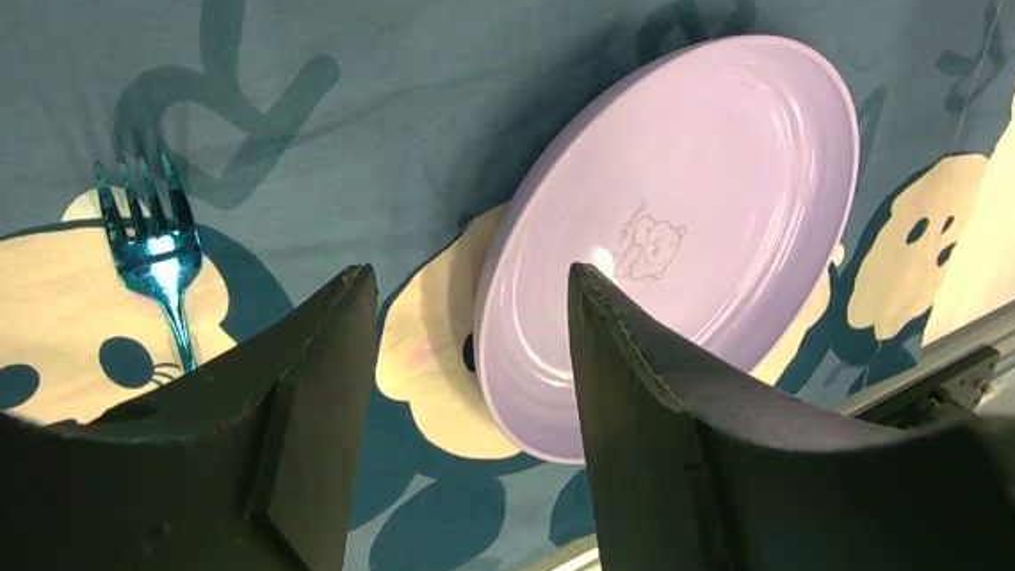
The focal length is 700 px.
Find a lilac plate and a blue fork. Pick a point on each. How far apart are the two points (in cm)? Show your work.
Lilac plate: at (702, 182), depth: about 30.0 cm
Blue fork: at (157, 258), depth: about 20.0 cm
Offset in the image plane: about 19.3 cm
Depth offset = 30.0 - 20.0 = 10.0 cm
Straight-line distance = sqrt(offset in the image plane^2 + depth offset^2) = sqrt(19.3^2 + 10.0^2) = 21.7 cm
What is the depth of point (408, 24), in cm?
20.9
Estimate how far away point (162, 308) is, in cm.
21.0
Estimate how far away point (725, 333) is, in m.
0.350
